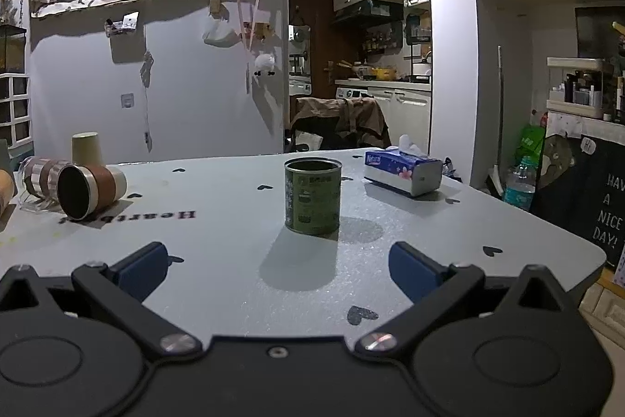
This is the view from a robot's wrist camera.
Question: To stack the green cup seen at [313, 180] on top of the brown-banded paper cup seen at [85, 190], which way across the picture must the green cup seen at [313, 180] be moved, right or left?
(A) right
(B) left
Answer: B

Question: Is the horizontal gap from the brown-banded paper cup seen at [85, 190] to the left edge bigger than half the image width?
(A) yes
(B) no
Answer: B

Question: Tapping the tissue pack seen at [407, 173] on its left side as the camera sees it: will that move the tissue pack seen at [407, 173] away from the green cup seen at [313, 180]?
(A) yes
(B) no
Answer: A

